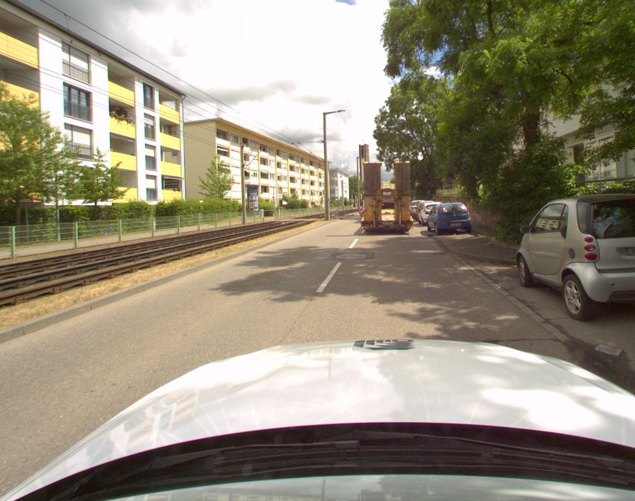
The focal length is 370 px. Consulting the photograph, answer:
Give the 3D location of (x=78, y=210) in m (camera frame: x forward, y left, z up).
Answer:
(24.10, 13.70, 2.48)

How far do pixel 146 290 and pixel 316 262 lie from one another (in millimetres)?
3825

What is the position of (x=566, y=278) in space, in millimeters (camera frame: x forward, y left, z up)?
(4375, -3245, -379)

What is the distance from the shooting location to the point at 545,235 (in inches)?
198

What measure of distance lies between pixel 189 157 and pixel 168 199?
2171 cm

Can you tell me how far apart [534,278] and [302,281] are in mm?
4260

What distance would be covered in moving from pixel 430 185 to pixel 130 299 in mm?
36934

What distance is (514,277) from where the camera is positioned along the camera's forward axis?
6707 mm

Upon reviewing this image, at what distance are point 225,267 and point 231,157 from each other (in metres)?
55.1

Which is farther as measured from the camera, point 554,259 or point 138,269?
point 138,269

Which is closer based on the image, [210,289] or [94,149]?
[210,289]

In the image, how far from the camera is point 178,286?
764 centimetres

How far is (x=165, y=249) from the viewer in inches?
601

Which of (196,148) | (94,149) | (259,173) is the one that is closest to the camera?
(94,149)

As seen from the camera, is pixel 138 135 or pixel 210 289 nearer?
pixel 210 289

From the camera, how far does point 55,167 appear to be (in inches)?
832

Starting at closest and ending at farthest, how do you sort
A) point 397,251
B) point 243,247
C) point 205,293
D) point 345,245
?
point 205,293 < point 397,251 < point 345,245 < point 243,247

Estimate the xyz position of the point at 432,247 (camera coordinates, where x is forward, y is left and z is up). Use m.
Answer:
(11.87, -3.89, 0.09)

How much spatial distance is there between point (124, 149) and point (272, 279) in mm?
31356

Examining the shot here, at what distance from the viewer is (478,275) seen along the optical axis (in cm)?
718

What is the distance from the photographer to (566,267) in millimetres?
4379

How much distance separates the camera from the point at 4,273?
1116 centimetres

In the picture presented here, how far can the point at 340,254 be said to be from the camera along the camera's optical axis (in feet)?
37.4
